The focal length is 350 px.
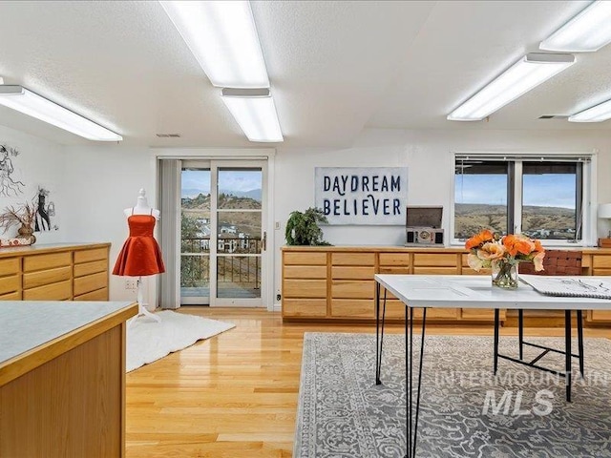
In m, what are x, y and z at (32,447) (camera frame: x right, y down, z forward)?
(-0.62, 0.50, 0.79)

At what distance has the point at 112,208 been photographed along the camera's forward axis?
4.86 metres

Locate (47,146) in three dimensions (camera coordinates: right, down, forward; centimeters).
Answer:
(-336, -108, 455)

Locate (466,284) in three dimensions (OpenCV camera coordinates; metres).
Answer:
(1.05, 0.36, 2.28)

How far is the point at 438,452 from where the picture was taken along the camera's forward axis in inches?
69.8

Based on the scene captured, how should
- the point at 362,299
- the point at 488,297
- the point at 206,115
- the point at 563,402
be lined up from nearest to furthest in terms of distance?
the point at 488,297 < the point at 563,402 < the point at 206,115 < the point at 362,299

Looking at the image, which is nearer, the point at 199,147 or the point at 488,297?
the point at 488,297

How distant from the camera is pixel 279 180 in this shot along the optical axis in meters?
4.78

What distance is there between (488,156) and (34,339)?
5080 mm

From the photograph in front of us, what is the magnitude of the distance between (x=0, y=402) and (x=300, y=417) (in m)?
1.69

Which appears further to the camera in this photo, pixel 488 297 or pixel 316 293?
pixel 316 293

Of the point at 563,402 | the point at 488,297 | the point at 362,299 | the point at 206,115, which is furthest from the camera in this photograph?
the point at 362,299

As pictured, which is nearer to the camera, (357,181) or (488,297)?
(488,297)

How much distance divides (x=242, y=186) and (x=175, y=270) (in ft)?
5.13

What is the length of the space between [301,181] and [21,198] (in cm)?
340

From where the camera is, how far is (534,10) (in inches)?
76.8

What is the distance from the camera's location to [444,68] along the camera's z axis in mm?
2711

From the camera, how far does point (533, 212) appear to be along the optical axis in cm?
473

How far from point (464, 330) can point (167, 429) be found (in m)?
3.29

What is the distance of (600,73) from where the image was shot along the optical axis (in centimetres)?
278

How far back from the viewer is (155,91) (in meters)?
2.78

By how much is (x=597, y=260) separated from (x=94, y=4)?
5223 millimetres

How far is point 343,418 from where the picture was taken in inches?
82.0
